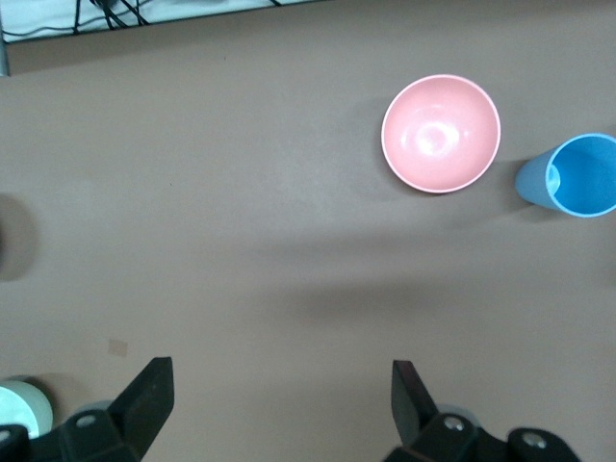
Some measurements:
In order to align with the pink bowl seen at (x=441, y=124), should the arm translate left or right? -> right
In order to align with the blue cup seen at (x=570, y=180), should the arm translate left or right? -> right
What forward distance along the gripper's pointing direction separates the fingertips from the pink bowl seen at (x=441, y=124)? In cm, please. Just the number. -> 32.3
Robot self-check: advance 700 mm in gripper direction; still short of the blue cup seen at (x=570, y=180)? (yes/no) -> No
